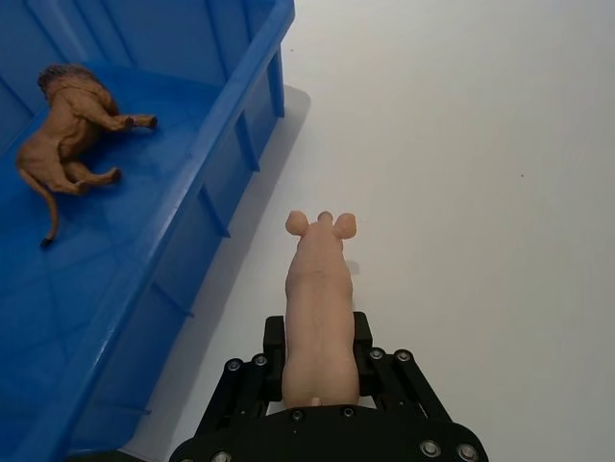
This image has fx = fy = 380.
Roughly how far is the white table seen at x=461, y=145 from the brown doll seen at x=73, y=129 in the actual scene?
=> 0.236 metres
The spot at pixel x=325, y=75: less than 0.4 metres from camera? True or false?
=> True
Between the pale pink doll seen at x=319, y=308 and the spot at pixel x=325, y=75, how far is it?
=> 0.192 metres
